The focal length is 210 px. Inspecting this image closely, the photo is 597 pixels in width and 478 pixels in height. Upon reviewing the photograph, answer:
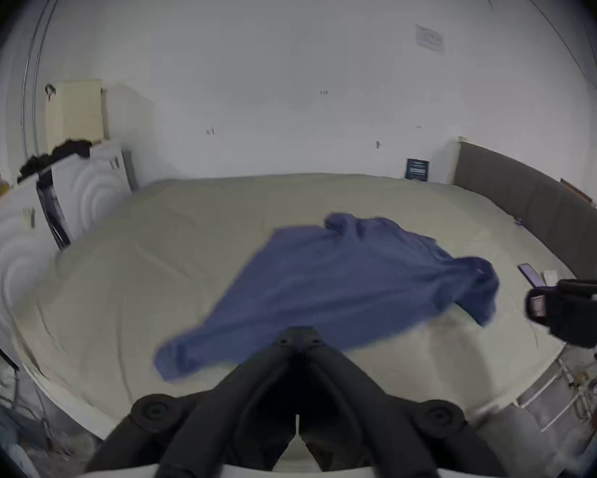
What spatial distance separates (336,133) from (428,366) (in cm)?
113.9

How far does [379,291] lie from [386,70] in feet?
3.980

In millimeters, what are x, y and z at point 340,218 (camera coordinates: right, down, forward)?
(111, -54, 533)

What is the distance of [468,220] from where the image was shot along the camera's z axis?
634 mm

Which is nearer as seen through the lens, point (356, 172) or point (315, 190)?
point (315, 190)

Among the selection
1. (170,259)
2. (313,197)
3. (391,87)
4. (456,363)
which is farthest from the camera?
(391,87)

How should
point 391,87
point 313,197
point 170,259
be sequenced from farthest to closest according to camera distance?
1. point 391,87
2. point 313,197
3. point 170,259

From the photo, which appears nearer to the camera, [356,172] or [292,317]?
[292,317]

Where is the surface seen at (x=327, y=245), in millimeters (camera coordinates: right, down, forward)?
(67, 15, 469)

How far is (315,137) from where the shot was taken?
1.066 metres

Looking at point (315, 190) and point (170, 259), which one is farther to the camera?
point (315, 190)

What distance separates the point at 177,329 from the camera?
0.927ft

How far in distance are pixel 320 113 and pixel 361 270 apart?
95.6 centimetres

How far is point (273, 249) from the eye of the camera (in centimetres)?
46.3

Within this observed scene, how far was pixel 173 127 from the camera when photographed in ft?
3.189

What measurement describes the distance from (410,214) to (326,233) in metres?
0.367

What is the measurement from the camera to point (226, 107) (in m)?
0.949

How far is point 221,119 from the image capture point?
98.0cm

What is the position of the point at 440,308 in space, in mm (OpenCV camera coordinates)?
(265, 129, 310)

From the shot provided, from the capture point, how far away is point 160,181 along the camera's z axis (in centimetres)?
105.3

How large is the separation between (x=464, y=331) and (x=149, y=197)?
3.987 ft

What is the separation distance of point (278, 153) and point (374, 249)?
87.6 cm

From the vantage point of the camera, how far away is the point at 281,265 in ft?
1.364
